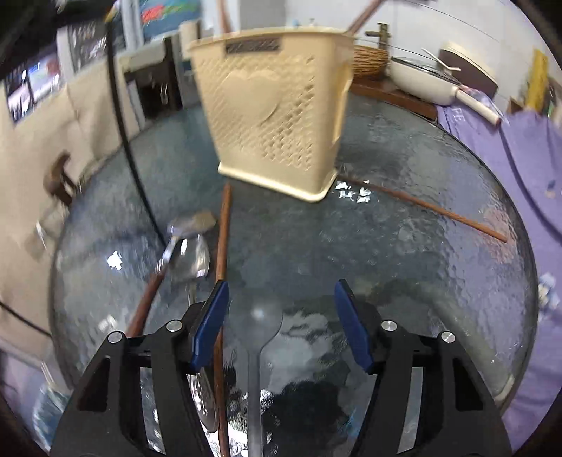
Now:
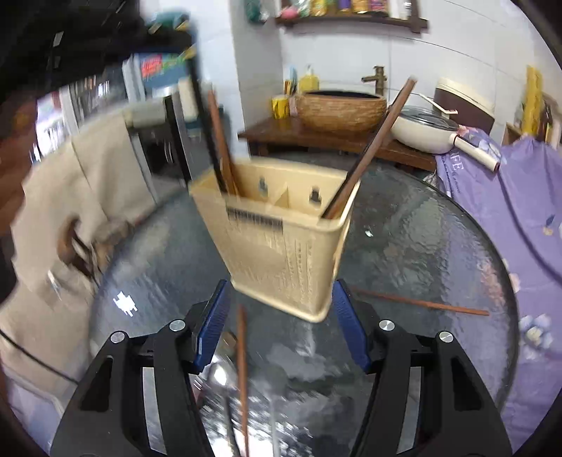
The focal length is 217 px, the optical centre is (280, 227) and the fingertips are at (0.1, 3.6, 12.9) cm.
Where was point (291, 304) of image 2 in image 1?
[285, 180]
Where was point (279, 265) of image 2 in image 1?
[273, 107]
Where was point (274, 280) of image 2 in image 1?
[267, 141]
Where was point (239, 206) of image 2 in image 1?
[237, 36]
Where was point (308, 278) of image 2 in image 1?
[307, 125]
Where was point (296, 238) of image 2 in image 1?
[293, 53]
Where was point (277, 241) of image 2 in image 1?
[273, 63]
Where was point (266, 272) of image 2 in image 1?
[259, 129]
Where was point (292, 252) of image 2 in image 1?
[289, 78]
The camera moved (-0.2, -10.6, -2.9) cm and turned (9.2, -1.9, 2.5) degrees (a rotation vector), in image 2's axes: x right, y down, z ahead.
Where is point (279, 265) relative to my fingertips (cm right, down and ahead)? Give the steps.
In image 1: (273, 107)
Lens distortion: too large to triangulate
Depth ≈ 19.5 cm
Right of the camera = (x − centre x) × depth / focal length = (279 − 280) × 19.5 / 217 = -0.1 cm
Down from the camera = (y − centre y) × depth / focal length = (265 − 227) × 19.5 / 217 = 3.4 cm
Offset = (right, down, depth) − fingertips = (-0.1, 3.4, 19.5) − (0.1, 3.6, 12.9) = (-0.2, -0.2, 6.6) cm
Between the fingers? no
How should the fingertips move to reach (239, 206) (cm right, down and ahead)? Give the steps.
In image 1: (237, 36)
Lens distortion: too large to triangulate
Depth ≈ 16.6 cm
Right of the camera = (x − centre x) × depth / focal length = (239 − 280) × 16.6 / 217 = -3.1 cm
Down from the camera = (y − centre y) × depth / focal length = (206 − 227) × 16.6 / 217 = -1.6 cm
Offset = (right, down, depth) − fingertips = (-3.1, -1.6, 16.6) − (0.1, 3.6, 12.9) = (-3.2, -5.2, 3.7) cm
Between the fingers? no
